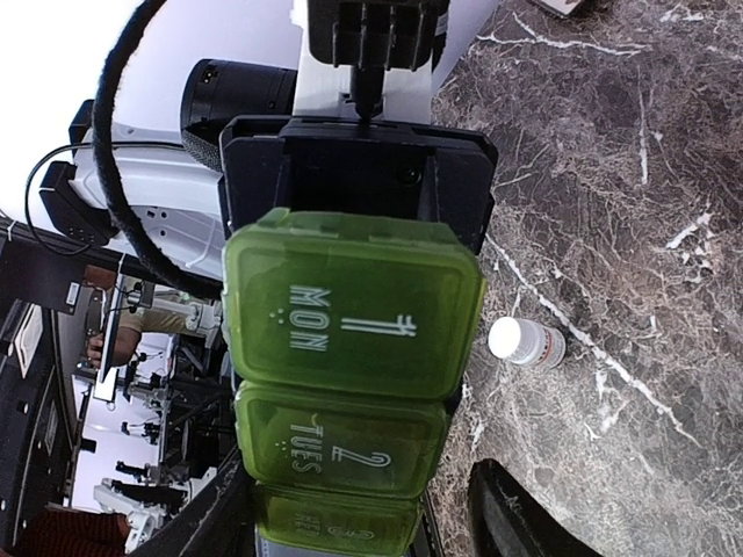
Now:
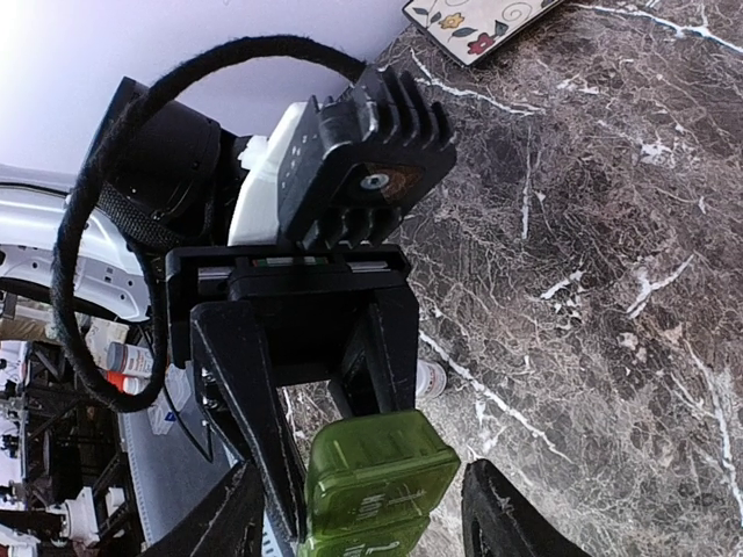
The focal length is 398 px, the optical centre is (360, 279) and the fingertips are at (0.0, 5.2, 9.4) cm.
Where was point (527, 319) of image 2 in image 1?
[652, 273]
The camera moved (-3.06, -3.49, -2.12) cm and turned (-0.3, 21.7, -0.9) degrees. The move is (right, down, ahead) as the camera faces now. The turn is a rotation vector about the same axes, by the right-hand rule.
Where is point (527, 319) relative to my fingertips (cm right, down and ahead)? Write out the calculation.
In image 1: (652, 273)
Lens distortion: too large to triangulate
Depth by eye ≈ 30.0 cm
Right of the camera ≈ 13.4 cm
Down from the camera ≈ 3.2 cm
Offset = (right, down, depth) - fingertips = (13.4, 3.2, 30.0) - (0.0, 5.2, 9.4) = (13.4, -2.0, 20.6) cm
Would closing now pinch that exact spot? no
